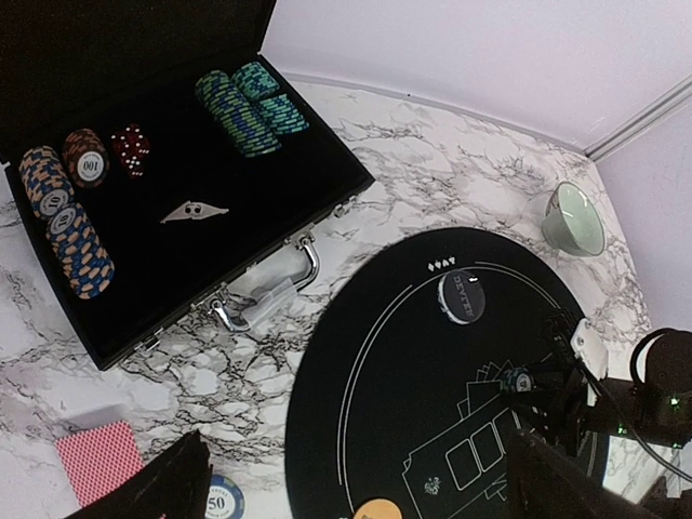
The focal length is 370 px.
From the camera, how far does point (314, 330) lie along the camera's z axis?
12.34 inches

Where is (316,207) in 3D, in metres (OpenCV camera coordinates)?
(-0.033, -0.053, 0.322)

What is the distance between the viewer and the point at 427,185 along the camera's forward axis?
0.43 meters

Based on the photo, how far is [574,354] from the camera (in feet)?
0.89

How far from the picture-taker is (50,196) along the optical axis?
0.22 m

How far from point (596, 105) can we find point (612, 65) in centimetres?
11.9

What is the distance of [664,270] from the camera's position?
0.59m

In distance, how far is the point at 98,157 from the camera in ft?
0.84

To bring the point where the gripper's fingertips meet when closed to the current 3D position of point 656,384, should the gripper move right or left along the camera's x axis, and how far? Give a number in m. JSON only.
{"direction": "right", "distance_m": 0.223}

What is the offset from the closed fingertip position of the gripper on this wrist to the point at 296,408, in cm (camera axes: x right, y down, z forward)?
(-4.7, 6.3, 19.0)

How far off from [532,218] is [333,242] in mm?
330

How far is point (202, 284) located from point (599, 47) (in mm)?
645

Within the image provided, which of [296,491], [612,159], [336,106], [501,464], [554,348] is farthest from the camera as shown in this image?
[612,159]

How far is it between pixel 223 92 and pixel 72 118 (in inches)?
5.79

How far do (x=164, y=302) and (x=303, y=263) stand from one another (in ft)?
0.43

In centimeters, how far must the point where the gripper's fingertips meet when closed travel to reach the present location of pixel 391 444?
23.7

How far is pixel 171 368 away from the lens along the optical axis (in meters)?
0.26

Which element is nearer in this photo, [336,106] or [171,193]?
[171,193]

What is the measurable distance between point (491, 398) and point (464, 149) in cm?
33.8

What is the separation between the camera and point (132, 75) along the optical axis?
26.5cm

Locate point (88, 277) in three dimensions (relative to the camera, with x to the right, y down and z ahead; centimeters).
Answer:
(-19.7, 0.8, 22.3)

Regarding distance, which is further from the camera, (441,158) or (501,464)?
(441,158)

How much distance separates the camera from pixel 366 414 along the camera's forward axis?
0.30 meters

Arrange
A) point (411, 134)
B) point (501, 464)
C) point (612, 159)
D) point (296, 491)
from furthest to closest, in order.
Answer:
1. point (612, 159)
2. point (411, 134)
3. point (501, 464)
4. point (296, 491)

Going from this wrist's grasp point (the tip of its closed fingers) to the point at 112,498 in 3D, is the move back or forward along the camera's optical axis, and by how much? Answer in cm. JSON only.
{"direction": "back", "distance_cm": 3.8}

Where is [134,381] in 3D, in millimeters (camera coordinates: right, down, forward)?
(-170, 89, 240)
